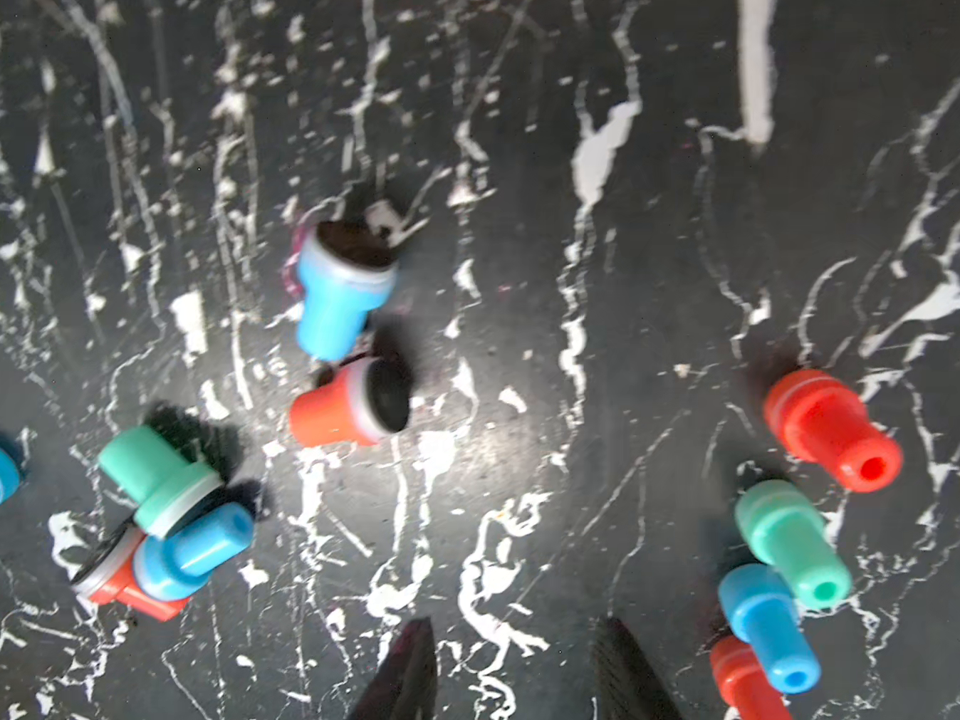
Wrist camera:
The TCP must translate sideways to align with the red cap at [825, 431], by 9.3 centimeters right.
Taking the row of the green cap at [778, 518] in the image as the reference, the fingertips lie below it.
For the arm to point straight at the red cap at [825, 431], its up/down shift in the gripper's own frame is 0.7 centimeters up.
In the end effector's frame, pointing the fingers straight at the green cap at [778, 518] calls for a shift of 9.1 centimeters right and 3.1 centimeters down.
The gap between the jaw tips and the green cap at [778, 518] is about 11.8 centimeters.
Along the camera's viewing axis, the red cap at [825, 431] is 14.6 centimeters out.
